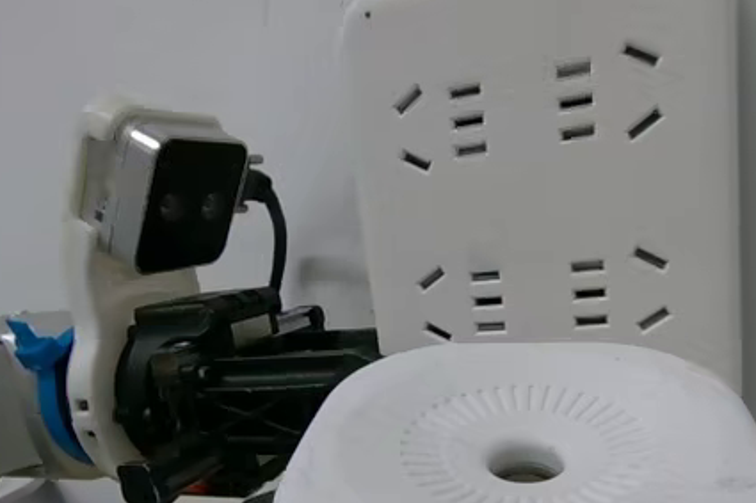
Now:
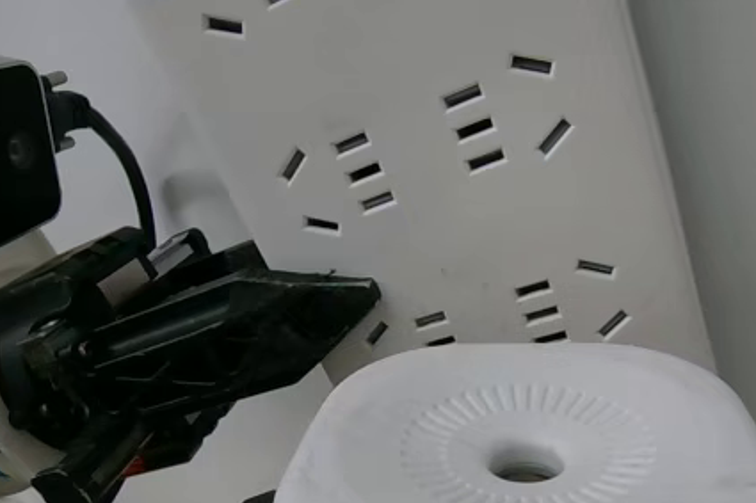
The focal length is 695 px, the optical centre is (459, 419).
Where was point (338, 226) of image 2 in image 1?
hidden
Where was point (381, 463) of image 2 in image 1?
moved
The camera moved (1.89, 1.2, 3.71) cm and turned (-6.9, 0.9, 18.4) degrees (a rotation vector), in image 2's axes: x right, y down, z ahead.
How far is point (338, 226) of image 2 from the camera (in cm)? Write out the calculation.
Match in image 1: hidden, so can't triangulate
Depth by eye ≈ 17.9 cm
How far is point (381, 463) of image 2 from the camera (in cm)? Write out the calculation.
Match in image 1: it moved, so can't triangulate
Depth by eye ≈ 8.1 cm
